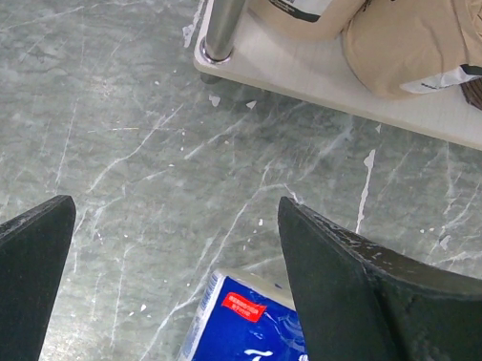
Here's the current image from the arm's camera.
If you ran np.fliplr on the photo, which side would the tan wrapper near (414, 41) appear on, left or right? Answer: left
From the wrist camera's view, which side of the tan wrapper faces toward the gripper: right or left? Answer: left
